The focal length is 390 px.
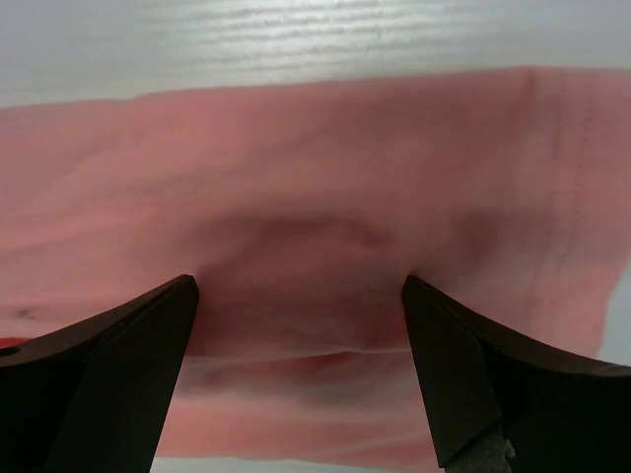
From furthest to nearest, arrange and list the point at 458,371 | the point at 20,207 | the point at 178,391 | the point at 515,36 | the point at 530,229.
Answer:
the point at 178,391 → the point at 20,207 → the point at 530,229 → the point at 515,36 → the point at 458,371

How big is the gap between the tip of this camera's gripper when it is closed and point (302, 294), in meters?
0.011

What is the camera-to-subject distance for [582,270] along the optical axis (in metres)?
0.149

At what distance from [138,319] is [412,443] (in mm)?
153

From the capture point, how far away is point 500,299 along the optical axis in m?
0.157

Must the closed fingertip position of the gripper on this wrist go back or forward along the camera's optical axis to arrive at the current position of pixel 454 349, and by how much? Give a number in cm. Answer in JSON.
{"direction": "back", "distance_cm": 5.1}

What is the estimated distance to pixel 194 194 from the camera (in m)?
0.150

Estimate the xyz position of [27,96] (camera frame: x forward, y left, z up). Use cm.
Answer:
(14.5, 10.9, 5.6)

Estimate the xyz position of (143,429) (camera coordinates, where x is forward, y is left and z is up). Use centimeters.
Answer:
(10.6, 4.8, -5.2)

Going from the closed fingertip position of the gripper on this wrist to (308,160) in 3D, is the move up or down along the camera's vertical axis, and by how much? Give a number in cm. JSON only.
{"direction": "up", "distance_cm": 4.6}

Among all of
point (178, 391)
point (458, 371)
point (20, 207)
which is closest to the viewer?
point (458, 371)

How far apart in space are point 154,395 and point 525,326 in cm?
14.6

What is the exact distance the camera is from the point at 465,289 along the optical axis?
6.12 inches

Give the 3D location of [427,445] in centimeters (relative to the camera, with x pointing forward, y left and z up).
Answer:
(19.1, -5.6, -10.1)

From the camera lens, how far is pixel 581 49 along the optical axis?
0.121 meters

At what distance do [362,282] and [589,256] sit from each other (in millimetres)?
88

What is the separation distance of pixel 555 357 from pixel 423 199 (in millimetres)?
78

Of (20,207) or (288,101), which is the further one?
(20,207)

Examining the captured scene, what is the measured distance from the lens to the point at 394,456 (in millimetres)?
197

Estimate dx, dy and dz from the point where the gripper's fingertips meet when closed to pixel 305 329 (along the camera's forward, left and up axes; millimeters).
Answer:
(15, -2, -20)

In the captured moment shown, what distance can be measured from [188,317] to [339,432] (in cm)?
10.3

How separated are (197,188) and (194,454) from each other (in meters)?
0.151

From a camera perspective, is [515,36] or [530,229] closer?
[515,36]

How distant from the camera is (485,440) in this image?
0.081m

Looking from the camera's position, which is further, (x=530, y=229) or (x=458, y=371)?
(x=530, y=229)

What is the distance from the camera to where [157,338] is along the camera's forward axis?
0.114m

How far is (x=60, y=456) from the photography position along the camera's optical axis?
0.074m
